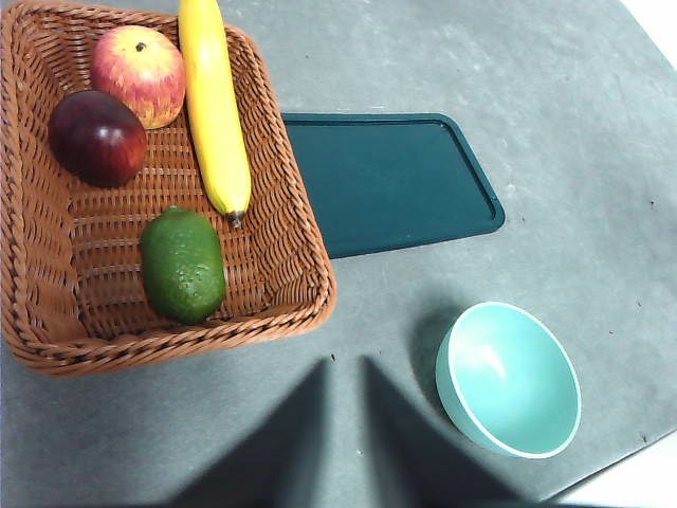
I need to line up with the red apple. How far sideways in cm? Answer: left: 15.1 centimetres
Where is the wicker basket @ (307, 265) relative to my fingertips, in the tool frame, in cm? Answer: left: 3.0 centimetres, down: 5.9 centimetres and forward: 22.0 centimetres
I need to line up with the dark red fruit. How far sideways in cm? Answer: left: 16.8 centimetres
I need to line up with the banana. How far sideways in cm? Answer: left: 10.7 centimetres
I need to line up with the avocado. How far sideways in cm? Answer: left: 10.5 centimetres
